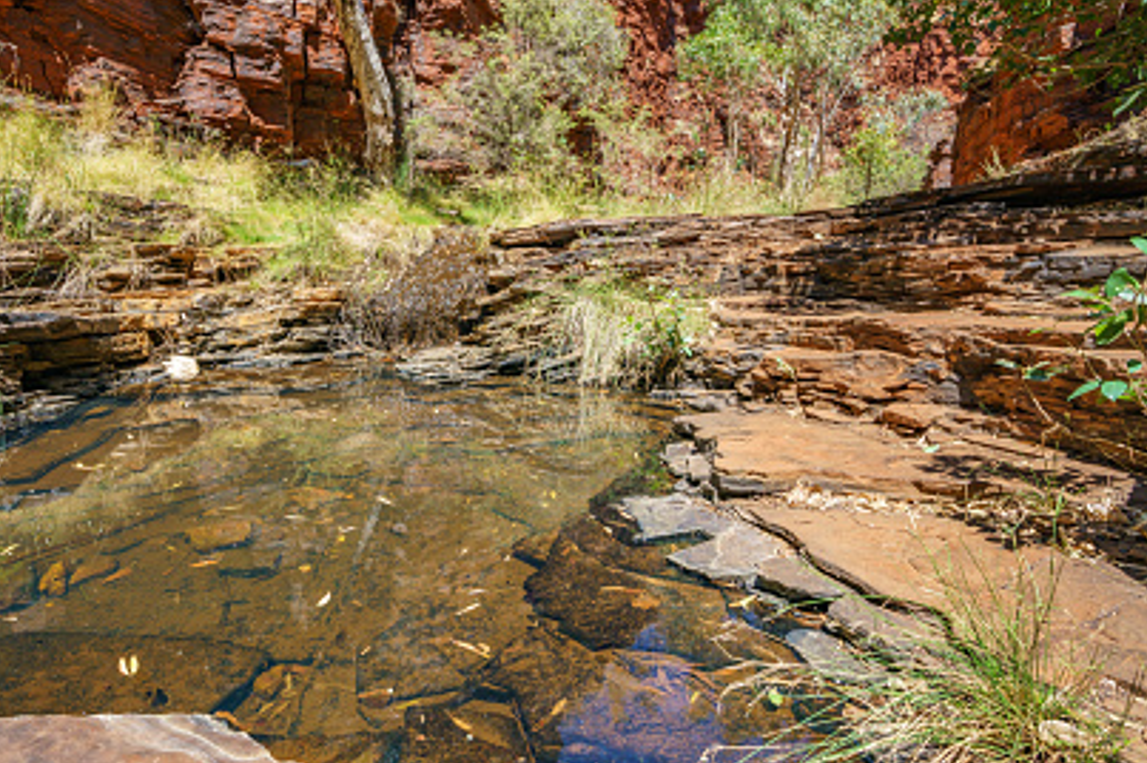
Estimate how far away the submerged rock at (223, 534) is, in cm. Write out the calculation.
Edge pixels: (187, 539), (251, 528)
Actual span ≈ 27.3 cm
Apparent span = √((251 - 187)² + (539 - 528)²) = 65 px
Focal length ≈ 550 px
Depth = focal length × actual span / apparent span = 550 × 27.3 / 65 = 231.0 cm
